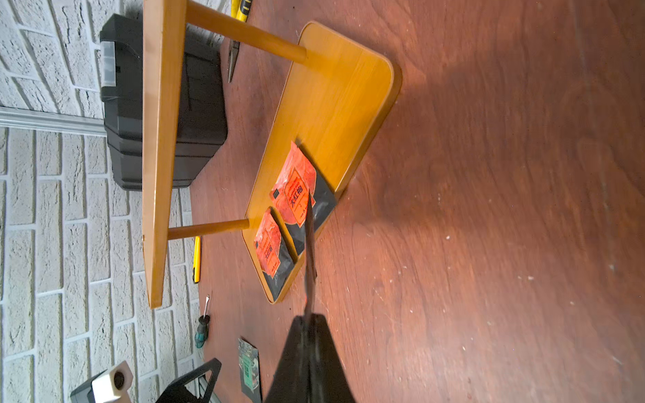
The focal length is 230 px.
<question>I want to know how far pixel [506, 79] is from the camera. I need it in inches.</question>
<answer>~5.0 in.</answer>
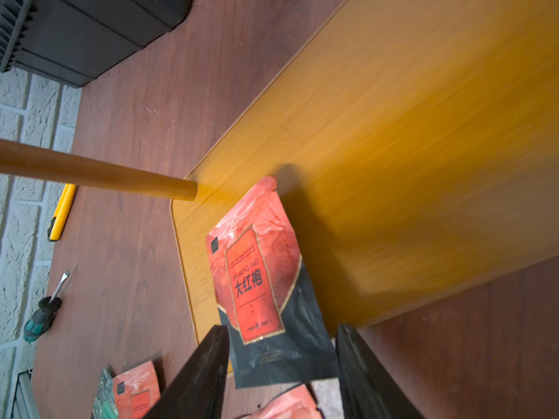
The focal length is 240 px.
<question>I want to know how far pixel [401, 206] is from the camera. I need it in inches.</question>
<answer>~3.8 in.</answer>
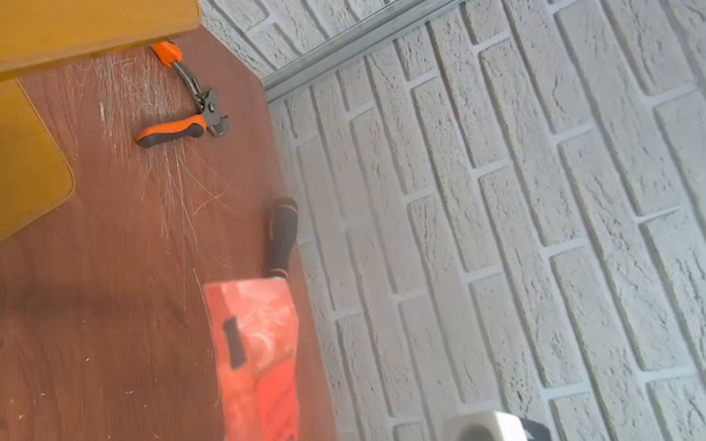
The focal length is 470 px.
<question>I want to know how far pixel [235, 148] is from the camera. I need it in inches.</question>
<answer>~22.7 in.</answer>
